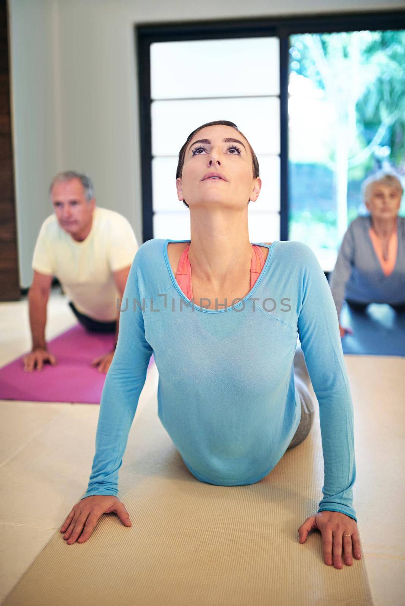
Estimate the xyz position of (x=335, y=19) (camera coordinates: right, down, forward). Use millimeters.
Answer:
(1076, -2292, 4523)

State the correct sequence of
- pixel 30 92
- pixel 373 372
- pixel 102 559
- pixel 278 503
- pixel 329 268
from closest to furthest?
pixel 102 559, pixel 278 503, pixel 373 372, pixel 30 92, pixel 329 268

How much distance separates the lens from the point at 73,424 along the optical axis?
194 centimetres

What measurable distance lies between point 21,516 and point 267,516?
0.60 m

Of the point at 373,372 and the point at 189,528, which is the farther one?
the point at 373,372

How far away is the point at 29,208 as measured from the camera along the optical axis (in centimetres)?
441

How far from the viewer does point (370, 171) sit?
23.1 ft

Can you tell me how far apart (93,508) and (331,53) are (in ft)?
22.7

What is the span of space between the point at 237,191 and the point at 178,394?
1.57ft

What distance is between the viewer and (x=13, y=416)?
2.02 meters

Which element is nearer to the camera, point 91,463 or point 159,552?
point 159,552

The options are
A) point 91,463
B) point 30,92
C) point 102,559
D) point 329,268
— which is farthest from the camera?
point 329,268

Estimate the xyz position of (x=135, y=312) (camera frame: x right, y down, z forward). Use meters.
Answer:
(-0.15, 0.02, 1.29)

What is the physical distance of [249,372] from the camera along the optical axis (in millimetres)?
1230

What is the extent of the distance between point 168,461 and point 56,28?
14.2 feet

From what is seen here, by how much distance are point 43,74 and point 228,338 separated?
410 cm

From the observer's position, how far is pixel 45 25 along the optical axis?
4.57 m

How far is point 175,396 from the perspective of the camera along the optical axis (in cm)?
130

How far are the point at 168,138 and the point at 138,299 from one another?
13.0ft

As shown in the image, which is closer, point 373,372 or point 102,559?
point 102,559

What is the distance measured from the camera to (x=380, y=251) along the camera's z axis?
3.13 metres

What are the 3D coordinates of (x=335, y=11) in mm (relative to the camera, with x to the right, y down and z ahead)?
(1064, -2333, 4473)

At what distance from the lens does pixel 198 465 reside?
56.4 inches
